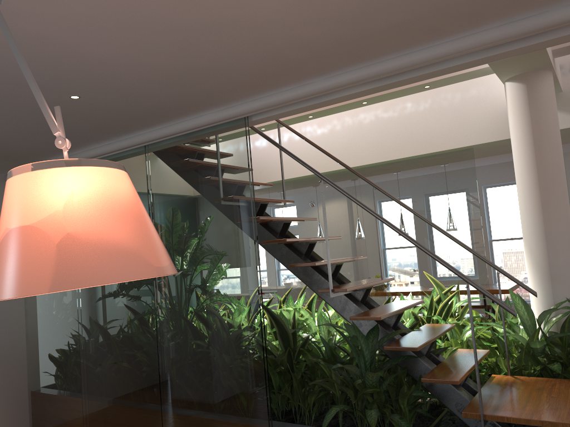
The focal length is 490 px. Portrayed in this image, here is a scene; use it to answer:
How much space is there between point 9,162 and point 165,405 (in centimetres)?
233

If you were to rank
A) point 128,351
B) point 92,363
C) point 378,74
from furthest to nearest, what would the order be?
1. point 92,363
2. point 128,351
3. point 378,74

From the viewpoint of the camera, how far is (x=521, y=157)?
3589 millimetres

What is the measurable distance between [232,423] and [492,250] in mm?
7176

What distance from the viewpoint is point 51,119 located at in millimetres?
1020

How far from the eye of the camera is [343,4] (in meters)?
1.87

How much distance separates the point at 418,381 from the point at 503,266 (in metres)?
6.81

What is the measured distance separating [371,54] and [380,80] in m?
0.27

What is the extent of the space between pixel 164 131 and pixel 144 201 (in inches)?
22.3

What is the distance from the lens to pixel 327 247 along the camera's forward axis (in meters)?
2.98

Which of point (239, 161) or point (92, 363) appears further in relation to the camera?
point (92, 363)

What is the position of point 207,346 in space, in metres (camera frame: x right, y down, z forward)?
(-0.50, 0.86, 3.20)

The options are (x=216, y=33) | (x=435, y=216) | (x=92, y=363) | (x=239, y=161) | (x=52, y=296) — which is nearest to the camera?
(x=216, y=33)

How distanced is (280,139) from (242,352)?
188cm

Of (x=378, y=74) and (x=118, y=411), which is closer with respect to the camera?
(x=378, y=74)

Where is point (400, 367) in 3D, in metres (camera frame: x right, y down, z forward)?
(0.70, 0.94, 3.00)

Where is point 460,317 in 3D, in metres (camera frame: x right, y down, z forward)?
(1.52, 0.91, 4.28)

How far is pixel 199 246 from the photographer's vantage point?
3.26m

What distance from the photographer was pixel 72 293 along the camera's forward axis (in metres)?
4.08

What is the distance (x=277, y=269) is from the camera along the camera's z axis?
5.90 meters

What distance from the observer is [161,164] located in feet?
11.4

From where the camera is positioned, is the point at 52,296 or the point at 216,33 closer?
the point at 216,33

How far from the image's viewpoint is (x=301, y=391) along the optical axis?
3.12 m
